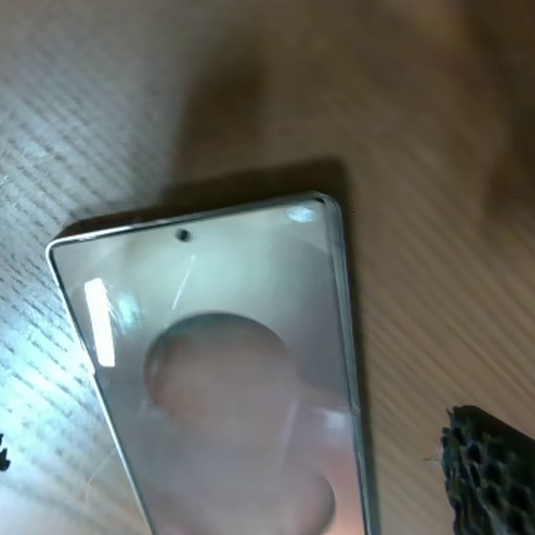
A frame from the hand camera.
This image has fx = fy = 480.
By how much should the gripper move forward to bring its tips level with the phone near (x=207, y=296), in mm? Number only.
46
